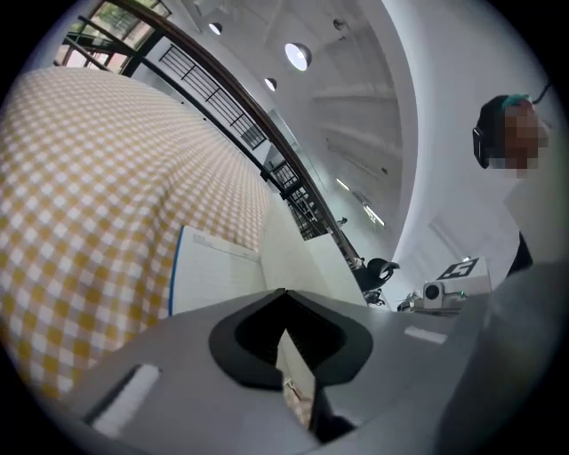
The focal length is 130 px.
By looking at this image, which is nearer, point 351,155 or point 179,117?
point 179,117

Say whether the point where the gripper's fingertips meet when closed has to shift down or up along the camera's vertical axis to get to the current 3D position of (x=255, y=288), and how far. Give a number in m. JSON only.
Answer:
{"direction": "down", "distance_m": 0.051}

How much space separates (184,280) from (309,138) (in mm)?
8540

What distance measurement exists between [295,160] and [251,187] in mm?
551

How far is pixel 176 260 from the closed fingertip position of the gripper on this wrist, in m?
0.128

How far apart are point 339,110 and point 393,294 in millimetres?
7687

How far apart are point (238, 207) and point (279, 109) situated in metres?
7.050

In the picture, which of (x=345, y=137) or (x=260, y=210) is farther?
(x=345, y=137)

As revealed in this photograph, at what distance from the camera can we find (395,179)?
3.511m

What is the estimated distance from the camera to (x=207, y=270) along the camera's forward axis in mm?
151

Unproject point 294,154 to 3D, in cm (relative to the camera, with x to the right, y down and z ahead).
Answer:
(7.5, -48.5, 85.3)

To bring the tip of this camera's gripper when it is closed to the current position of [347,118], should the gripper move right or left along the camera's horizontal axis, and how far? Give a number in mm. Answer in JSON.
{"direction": "right", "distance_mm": 2227}

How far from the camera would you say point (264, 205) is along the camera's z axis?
480 millimetres

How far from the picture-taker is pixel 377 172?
4.189 m

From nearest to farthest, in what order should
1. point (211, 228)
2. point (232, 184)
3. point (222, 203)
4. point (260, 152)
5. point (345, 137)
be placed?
point (211, 228), point (222, 203), point (232, 184), point (345, 137), point (260, 152)

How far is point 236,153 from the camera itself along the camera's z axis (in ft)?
1.773

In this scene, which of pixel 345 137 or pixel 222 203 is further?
pixel 345 137

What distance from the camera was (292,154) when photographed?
846 mm

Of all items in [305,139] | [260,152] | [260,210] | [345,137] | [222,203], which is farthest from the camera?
[305,139]

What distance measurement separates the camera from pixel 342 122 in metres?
4.053

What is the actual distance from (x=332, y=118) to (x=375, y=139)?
2223mm

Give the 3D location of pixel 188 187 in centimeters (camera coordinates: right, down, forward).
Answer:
(-16.4, -6.4, 19.9)

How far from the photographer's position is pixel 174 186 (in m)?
0.172

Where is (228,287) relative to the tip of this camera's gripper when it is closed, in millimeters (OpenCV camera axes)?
(-82, 31, 51)

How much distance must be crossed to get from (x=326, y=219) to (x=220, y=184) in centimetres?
131.3

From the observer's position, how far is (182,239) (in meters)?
0.143

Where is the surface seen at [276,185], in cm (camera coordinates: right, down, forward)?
(-5.8, -29.8, 98.3)
